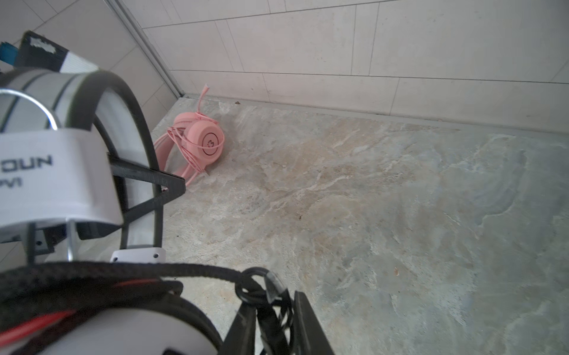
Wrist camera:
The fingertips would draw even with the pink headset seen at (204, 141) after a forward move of forty-one centimetres.
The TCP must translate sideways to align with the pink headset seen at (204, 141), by sixteen centimetres left.
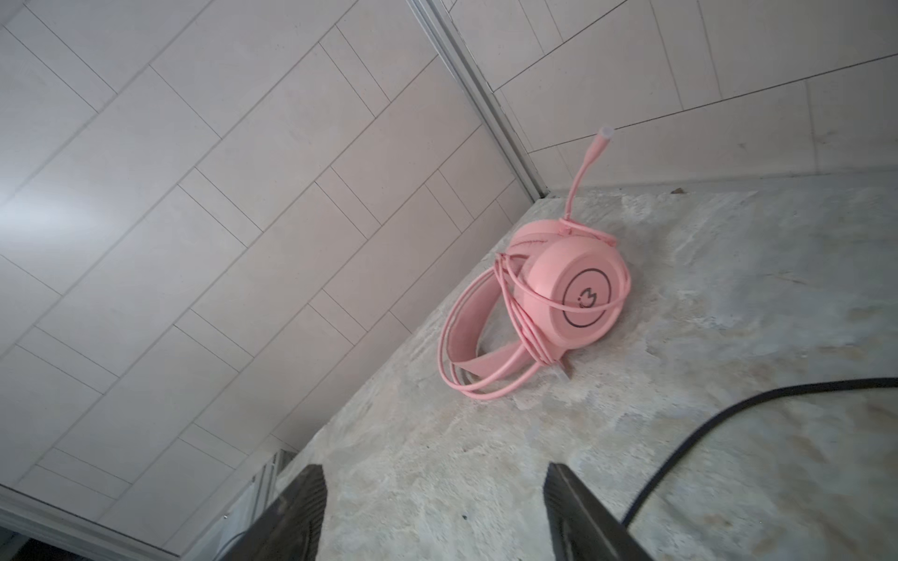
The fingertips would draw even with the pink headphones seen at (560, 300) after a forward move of eighteen centimetres.
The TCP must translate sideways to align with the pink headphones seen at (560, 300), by eleven centimetres right.
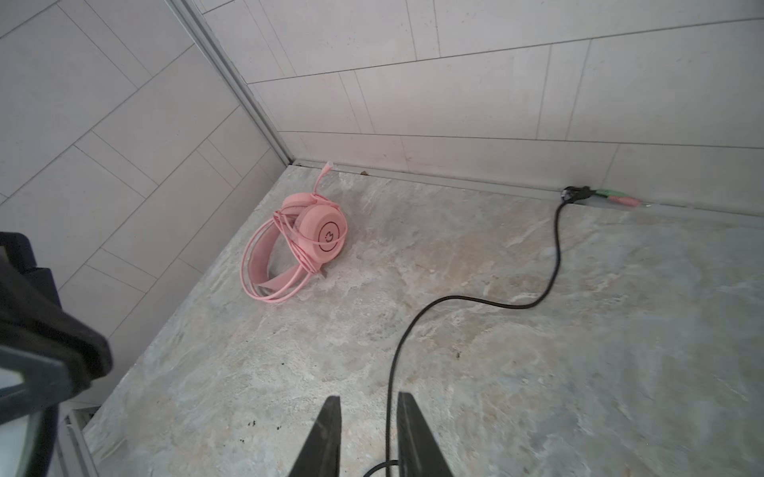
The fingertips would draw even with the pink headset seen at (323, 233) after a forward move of thirty-seven centimetres.
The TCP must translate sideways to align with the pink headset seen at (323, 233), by seven centimetres left.
